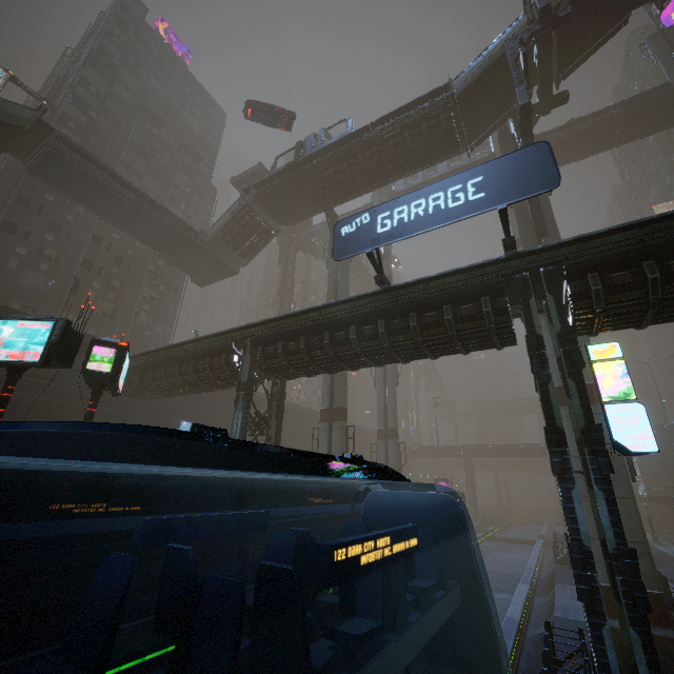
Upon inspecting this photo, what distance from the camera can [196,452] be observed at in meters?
2.56

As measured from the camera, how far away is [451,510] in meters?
6.30

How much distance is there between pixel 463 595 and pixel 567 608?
15.4 metres

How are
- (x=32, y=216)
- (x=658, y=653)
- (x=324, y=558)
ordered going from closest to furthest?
(x=324, y=558) → (x=658, y=653) → (x=32, y=216)

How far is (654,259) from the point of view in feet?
32.8

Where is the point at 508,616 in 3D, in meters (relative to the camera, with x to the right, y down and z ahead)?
(7.79, 12.73, 15.34)

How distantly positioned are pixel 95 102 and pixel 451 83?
1486 inches

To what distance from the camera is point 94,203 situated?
94.7ft

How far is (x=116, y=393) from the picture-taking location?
1303 cm

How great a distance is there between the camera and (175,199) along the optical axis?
142 feet

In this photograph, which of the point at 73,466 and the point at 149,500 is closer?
the point at 73,466

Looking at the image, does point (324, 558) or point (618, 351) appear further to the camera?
point (618, 351)

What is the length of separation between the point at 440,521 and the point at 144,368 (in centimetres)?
2145

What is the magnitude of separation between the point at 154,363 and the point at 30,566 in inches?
666

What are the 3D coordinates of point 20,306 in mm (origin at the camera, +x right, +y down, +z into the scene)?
(-27438, -2602, 29219)

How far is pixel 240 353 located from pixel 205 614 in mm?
17026

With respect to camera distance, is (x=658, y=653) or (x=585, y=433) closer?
(x=585, y=433)

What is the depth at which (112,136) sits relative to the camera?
39.1 m

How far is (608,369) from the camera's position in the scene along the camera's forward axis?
991 centimetres

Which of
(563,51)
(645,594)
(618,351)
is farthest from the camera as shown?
(563,51)

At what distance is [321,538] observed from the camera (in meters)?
15.4

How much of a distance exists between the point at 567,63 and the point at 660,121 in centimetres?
2167

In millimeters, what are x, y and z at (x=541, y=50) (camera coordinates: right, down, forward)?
(13353, -18708, 21969)
